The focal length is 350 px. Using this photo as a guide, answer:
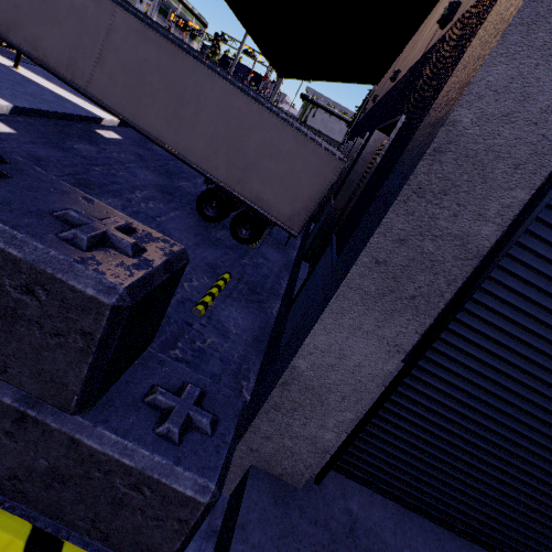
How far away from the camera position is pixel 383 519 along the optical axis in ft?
11.0

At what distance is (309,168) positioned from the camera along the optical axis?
33.5ft

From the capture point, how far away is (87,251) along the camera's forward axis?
204 centimetres

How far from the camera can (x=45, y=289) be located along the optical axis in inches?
74.7

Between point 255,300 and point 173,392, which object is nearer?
point 173,392

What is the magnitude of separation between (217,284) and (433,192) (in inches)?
248

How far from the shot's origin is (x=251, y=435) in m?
3.08

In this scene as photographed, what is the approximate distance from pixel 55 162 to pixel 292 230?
6592 mm

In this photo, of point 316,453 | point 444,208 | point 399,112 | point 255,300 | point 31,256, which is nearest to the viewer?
point 31,256

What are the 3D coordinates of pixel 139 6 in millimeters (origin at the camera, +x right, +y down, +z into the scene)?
(-26129, -51872, 67074)

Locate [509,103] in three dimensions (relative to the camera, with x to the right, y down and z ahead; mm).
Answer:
(1341, -994, 1983)

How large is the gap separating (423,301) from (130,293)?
1901mm

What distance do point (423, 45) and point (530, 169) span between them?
733 cm

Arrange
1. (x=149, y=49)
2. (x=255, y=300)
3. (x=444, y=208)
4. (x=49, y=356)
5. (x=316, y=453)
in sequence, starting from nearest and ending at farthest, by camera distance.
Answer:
1. (x=49, y=356)
2. (x=444, y=208)
3. (x=316, y=453)
4. (x=255, y=300)
5. (x=149, y=49)

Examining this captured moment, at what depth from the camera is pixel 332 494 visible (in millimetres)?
3316

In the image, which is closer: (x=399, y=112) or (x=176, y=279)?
(x=176, y=279)

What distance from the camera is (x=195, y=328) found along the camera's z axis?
21.5ft

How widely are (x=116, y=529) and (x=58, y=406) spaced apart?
3.40 ft

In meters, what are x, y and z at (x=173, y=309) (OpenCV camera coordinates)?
(-1.92, 0.61, 6.68)

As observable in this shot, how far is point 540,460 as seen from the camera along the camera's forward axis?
318 centimetres

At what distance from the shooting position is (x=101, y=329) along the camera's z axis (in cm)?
194

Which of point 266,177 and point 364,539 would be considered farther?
point 266,177

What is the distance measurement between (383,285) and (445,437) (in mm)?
1817
